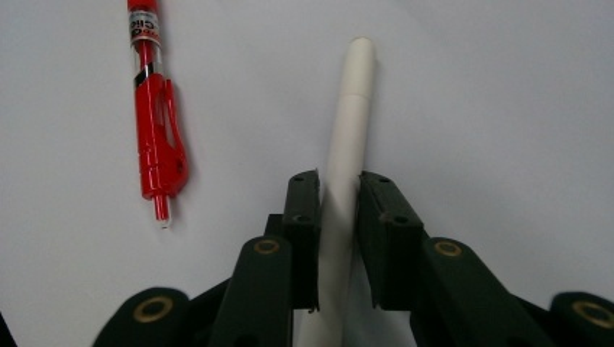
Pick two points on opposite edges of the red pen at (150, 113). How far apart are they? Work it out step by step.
True size ~ 1.3 cm
Endpoints: (137, 114), (174, 112)
Size in pixels = sqrt((174 - 137)**2 + (114 - 112)**2) = 37 px
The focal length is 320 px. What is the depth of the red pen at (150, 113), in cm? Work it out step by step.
Distance from the camera = focal length * true size / size in pixels = 320 * 1.3 / 37 = 11.2 cm
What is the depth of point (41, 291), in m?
0.105
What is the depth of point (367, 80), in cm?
12.3
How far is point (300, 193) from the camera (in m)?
0.082
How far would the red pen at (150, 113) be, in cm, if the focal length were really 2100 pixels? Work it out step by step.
Distance from the camera = focal length * true size / size in pixels = 2100 * 1.3 / 37 = 73.8 cm
